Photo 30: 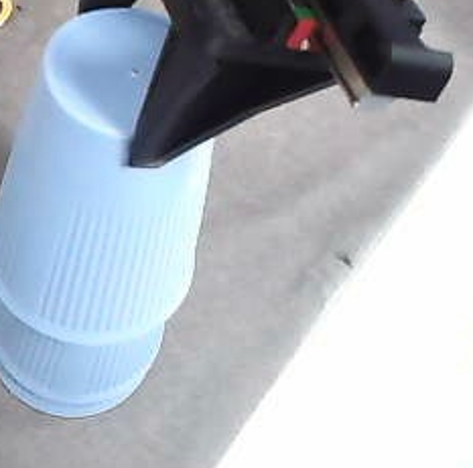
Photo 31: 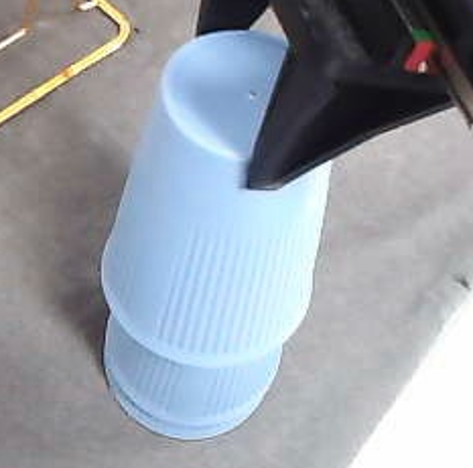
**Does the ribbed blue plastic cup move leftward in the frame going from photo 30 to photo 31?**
No

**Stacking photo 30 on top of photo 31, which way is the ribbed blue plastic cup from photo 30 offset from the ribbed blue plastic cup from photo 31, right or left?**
Left

